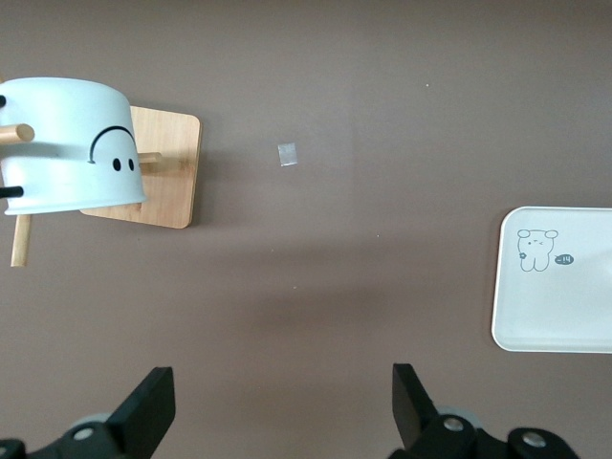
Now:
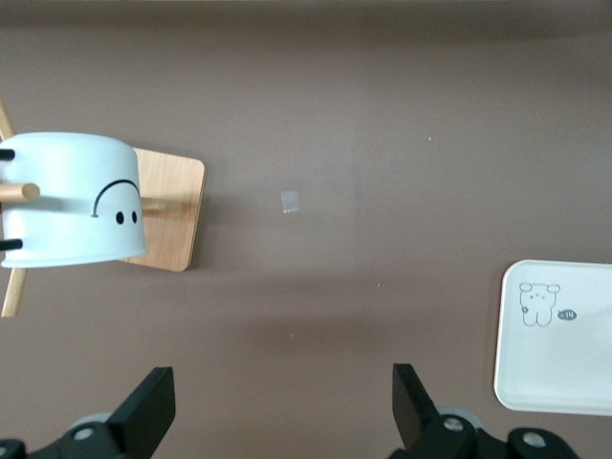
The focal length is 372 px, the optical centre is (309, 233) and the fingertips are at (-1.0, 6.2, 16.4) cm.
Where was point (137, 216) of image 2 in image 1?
[134, 164]
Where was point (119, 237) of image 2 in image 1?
[117, 184]
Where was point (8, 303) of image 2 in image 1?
[16, 253]
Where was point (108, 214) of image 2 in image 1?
[105, 161]
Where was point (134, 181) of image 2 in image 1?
[129, 129]
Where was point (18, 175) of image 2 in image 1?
[11, 121]
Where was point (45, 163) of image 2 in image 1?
[38, 109]
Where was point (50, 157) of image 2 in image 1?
[42, 102]
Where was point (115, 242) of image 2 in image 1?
[114, 188]
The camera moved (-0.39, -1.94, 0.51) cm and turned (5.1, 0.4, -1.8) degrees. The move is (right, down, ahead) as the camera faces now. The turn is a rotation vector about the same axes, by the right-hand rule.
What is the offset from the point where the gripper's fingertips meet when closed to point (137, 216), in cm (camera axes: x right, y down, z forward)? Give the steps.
Match in image 1: (134, 164)
Lens distortion: small
Without the rotation = (134, 164) rotated by (-5.1, -0.4, 1.8) degrees = (135, 192)
Disparity in y = 192 − 216 = -24 px
Pixels from centre = 192 − 233 = -41 px
Depth = (focal length × move down − pixels from centre × move ahead) / disparity = (372 × (-1.94) − (-41) × 0.51) / (-24) = (-721.68 − (-20.91)) / (-24) = -700.77 / (-24) = 29.2 cm
Right of the camera = (x − centre x) × depth / focal length = (137 − 309) × 29.2 / 372 = -13.5 cm
Down from the camera = (y − centre y) × depth / focal length = (216 − 233) × 29.2 / 372 = -1.3 cm
Offset = (right, down, depth) − fingertips = (-13.5, -1.3, 29.2) − (-1.0, 6.2, 16.4) = (-12.5, -7.5, 12.8) cm
Between the fingers? no
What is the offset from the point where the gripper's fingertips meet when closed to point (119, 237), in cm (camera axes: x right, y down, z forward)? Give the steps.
Match in image 1: (117, 184)
Lens distortion: small
Without the rotation = (117, 184) rotated by (-5.1, -0.4, 1.8) degrees = (116, 211)
Disparity in y = 211 − 237 = -26 px
Pixels from centre = 211 − 233 = -22 px
Depth = (focal length × move down − pixels from centre × move ahead) / disparity = (372 × (-1.94) − (-22) × 0.51) / (-26) = (-721.68 − (-11.22)) / (-26) = -710.46 / (-26) = 27.3 cm
Right of the camera ≈ -14.1 cm
Down from the camera ≈ 0.3 cm
Offset = (right, down, depth) − fingertips = (-14.1, 0.3, 27.3) − (-1.0, 6.2, 16.4) = (-13.1, -5.9, 10.9) cm
Between the fingers? no
